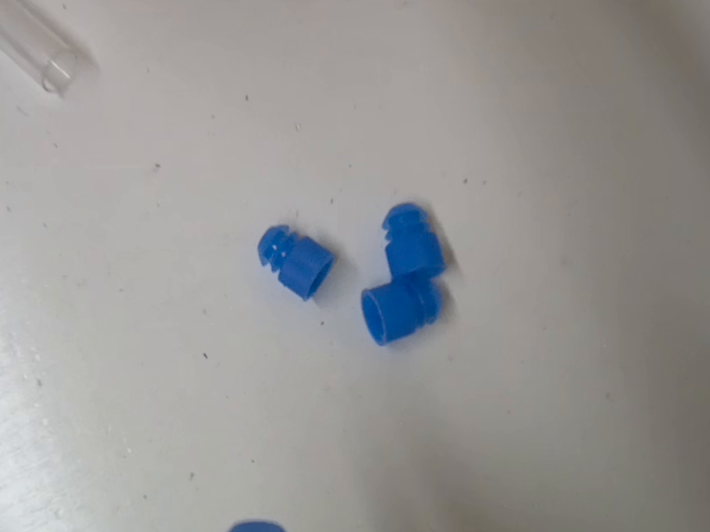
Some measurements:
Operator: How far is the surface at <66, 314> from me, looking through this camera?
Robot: 6.3 in, roughly.
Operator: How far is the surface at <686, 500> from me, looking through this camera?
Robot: 7.3 in, roughly.
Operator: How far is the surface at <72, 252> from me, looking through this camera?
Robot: 6.5 in, roughly.
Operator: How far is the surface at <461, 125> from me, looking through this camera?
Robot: 7.6 in, roughly.
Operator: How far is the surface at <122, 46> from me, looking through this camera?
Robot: 7.0 in, roughly.
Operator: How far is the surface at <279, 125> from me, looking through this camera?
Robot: 7.2 in, roughly.
